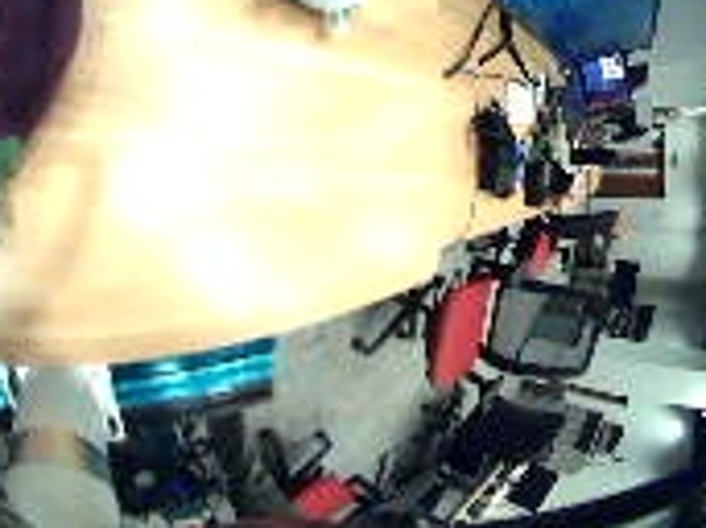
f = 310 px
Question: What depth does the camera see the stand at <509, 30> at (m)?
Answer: It's 0.707 m away.

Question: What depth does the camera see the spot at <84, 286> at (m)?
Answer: It's 0.219 m away.

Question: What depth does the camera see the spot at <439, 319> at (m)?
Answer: It's 1.298 m away.

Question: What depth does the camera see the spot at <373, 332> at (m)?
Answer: It's 1.782 m away.

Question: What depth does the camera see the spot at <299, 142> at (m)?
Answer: It's 0.317 m away.

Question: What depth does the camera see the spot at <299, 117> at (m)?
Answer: It's 0.307 m away.

